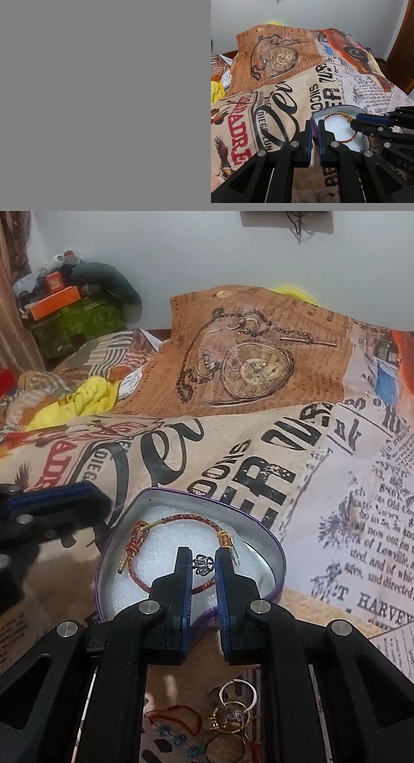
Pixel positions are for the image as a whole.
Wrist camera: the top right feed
Is the separation between the spot at pixel x=238, y=28 and the camera under 59 centimetres? Write 1 for yes and 0 for no.
0
How far does the purple-walled metal tin seen at x=334, y=107 lie from the point of view of this shot?
18.0 centimetres
nearer the camera? the spot at pixel x=389, y=79 or the spot at pixel x=353, y=108
the spot at pixel x=353, y=108
From where the camera is, is the spot at pixel x=250, y=149 the more distant one compared to the spot at pixel x=406, y=82? Write 1 for yes and 0 for no.
0
From the camera, how far is the spot at pixel x=327, y=120?
16.9 centimetres
